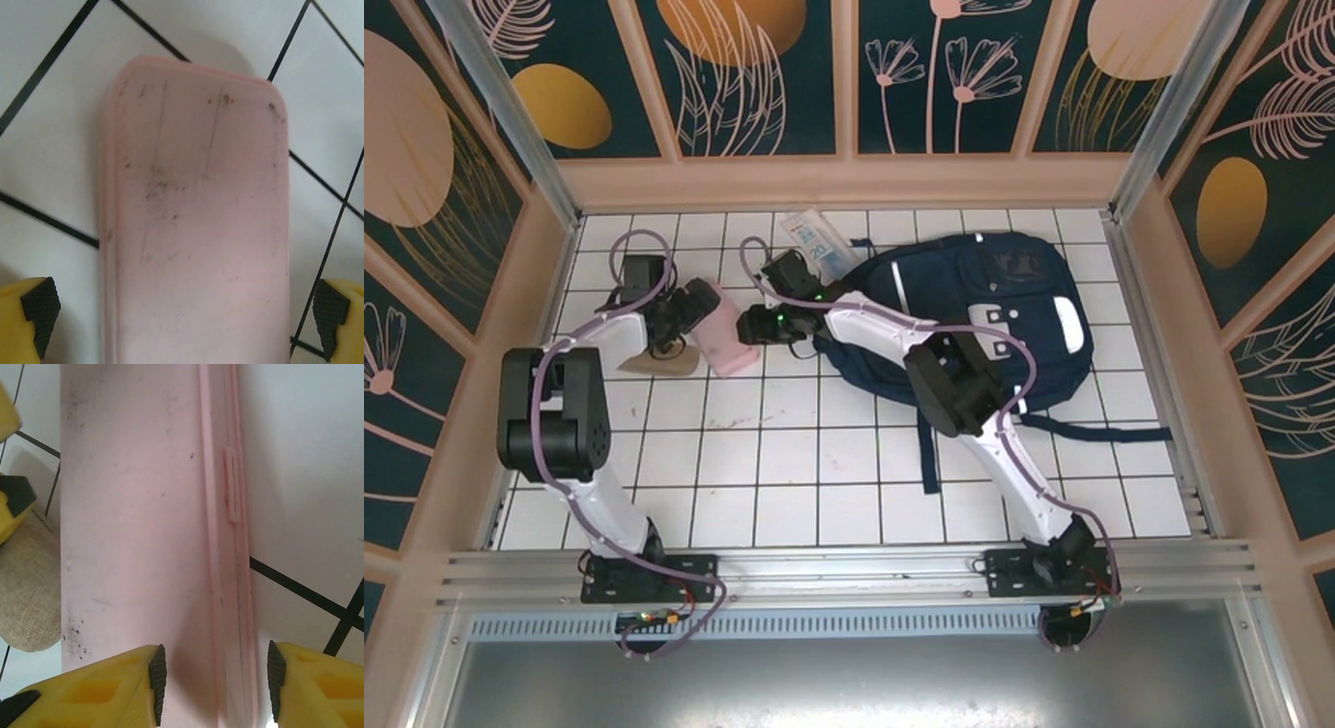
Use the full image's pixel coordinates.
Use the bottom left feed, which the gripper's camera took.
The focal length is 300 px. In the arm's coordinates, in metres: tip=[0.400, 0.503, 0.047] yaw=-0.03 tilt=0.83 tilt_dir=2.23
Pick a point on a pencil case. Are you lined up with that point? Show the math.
Pencil case: at (142, 516)
Going straight down, the gripper lands at: (216, 659)
Gap right in the picture ≈ -0.027 m
Gap up in the picture ≈ 0.049 m
Picture right, in the arm's axes = (cos(yaw), sin(yaw)) = (cos(-0.03), sin(-0.03)) = (1.000, -0.030)
Picture up, in the arm's axes = (-sin(yaw), cos(yaw)) = (0.030, 1.000)
Move = gap right * picture right + gap up * picture up = -0.027 * (1.000, -0.030) + 0.049 * (0.030, 1.000) = (-0.026, 0.050) m
Goal = tip + move = (0.400, 0.503) + (-0.026, 0.050) = (0.374, 0.553) m
Distance to move = sqrt((-0.026)^2 + 0.050^2) = 0.056 m
Lined up (within 0.02 m)? 0.056 >= 0.02, so no
